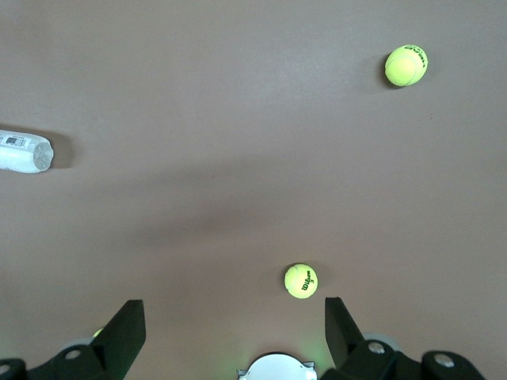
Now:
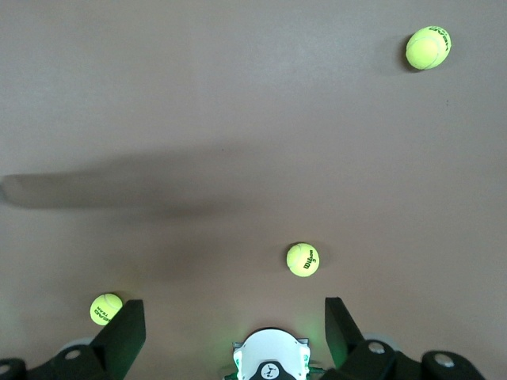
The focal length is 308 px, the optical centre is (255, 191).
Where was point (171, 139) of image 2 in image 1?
[162, 169]
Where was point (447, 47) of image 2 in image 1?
[424, 64]
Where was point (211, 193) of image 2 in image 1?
[205, 219]
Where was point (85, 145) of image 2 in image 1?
[79, 180]
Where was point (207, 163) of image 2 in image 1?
[199, 190]
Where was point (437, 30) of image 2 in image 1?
[413, 48]
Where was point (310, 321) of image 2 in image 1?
[314, 343]
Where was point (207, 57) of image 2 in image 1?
[193, 88]
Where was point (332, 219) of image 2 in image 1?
[327, 238]
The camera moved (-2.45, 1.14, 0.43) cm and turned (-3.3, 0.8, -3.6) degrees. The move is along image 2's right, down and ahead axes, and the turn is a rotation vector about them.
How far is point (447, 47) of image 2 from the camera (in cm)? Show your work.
Same point in image 1: (424, 64)
Lens distortion: small
Without the rotation = (424, 64) rotated by (3.3, -0.8, 3.6) degrees = (431, 55)
Disparity in x = 431 − 447 = -16 px
Pixels from centre = 431 − 255 = 176 px
Depth = (focal length × move right − pixels from centre × move ahead) ÷ disparity = (308 × (-2.45) − 176 × 0.43) ÷ (-16) = (-754.6 − 75.68) ÷ (-16) = -830.28 ÷ (-16) = 51.9 cm
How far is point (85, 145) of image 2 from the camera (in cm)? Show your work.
Same point in image 1: (79, 180)
Lens distortion: small
Without the rotation = (79, 180) rotated by (3.3, -0.8, 3.6) degrees = (74, 151)
Disparity in x = 74 − 85 = -11 px
Pixels from centre = 74 − 255 = -181 px
Depth = (focal length × move right − pixels from centre × move ahead) ÷ disparity = (308 × (-2.45) − (-181) × 0.43) ÷ (-11) = (-754.6 − (-77.83)) ÷ (-11) = -676.77 ÷ (-11) = 61.5 cm
